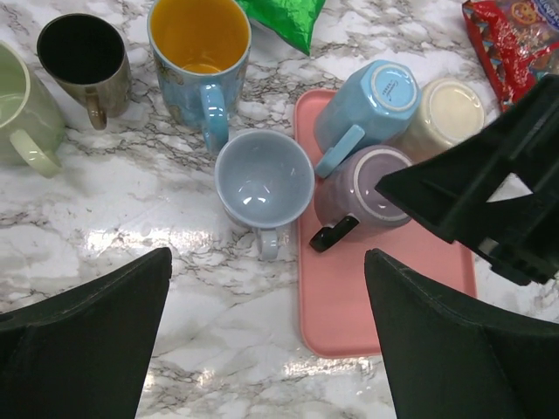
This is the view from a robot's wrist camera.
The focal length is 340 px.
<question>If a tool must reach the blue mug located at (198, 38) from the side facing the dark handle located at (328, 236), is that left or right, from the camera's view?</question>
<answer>right</answer>
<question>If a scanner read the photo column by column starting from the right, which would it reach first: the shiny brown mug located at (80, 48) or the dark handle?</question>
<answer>the dark handle</answer>
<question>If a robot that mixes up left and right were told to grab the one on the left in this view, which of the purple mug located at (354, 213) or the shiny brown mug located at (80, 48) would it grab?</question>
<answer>the purple mug</answer>
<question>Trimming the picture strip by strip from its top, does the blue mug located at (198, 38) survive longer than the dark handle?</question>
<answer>no</answer>
